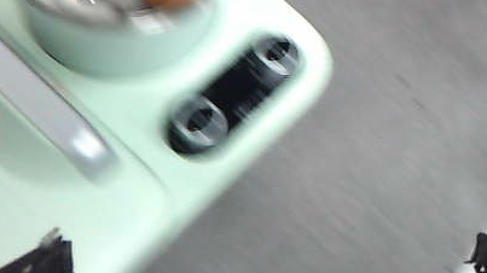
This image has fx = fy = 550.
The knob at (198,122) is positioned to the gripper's left.
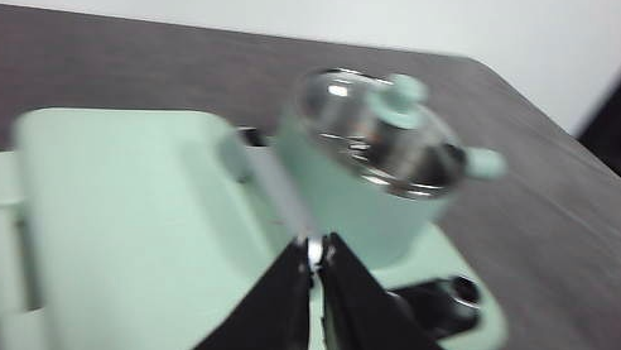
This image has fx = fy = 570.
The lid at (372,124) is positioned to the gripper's right.
